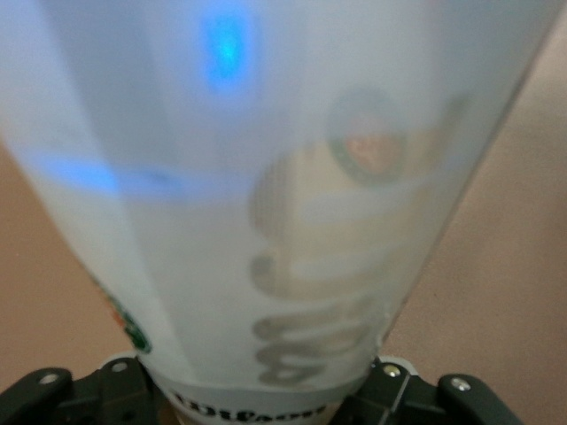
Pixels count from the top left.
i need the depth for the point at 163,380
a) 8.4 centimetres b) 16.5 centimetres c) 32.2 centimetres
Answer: a
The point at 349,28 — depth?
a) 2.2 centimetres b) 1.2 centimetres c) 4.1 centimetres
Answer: c
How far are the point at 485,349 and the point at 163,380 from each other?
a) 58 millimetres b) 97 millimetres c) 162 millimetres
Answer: c
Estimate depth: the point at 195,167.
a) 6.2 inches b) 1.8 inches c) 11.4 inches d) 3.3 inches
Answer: b
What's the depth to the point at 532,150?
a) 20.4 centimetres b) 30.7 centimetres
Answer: b
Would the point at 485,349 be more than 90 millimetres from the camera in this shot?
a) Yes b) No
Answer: a
